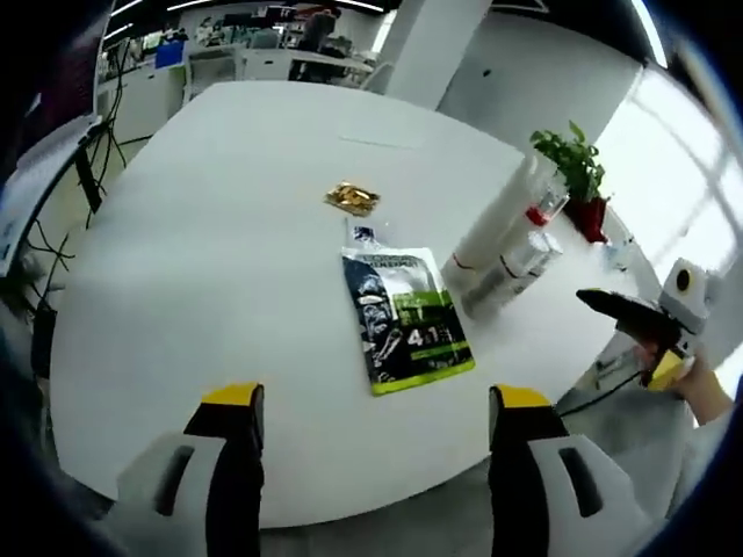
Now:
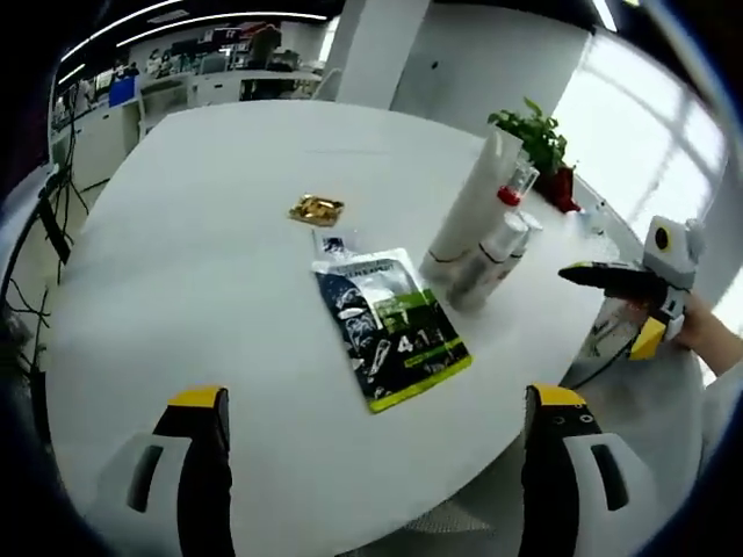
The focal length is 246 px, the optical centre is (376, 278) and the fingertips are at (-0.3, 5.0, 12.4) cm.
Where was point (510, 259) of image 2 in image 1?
[528, 276]
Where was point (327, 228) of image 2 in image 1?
[360, 217]
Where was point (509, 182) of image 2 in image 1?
[539, 203]
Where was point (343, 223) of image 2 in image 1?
[376, 215]
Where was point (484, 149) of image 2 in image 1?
[520, 166]
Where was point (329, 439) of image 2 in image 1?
[330, 413]
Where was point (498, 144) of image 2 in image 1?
[533, 164]
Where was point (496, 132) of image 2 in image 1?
[532, 153]
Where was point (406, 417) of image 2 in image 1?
[407, 405]
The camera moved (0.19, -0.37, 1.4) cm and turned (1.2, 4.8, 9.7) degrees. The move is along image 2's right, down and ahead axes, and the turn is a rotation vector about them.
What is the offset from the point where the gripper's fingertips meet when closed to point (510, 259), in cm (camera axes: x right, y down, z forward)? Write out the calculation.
Same point in image 1: (528, 276)
Lens distortion: too large to triangulate
Estimated depth ≈ 23.5 cm
Right of the camera ≈ 14.3 cm
Down from the camera ≈ -2.0 cm
Offset = (right, down, depth) - fingertips = (14.3, -2.0, 23.5) - (-0.3, 5.0, 12.4) = (14.6, -7.0, 11.1) cm
Is that point where the fingertips would close? no
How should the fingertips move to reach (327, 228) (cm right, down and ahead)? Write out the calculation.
Same point in image 1: (360, 217)
Lens distortion: small
With the camera's turn undone = (360, 217) rotated by (-1.2, -4.8, -9.7) degrees = (330, 227)
Shift in x = 330 - 327 = 3 px, too small to triangulate
Estimated depth ≈ 30.2 cm
Right of the camera ≈ -6.1 cm
Down from the camera ≈ -6.3 cm
Offset = (right, down, depth) - fingertips = (-6.1, -6.3, 30.2) - (-0.3, 5.0, 12.4) = (-5.8, -11.3, 17.8) cm
Is that point where the fingertips would close? no
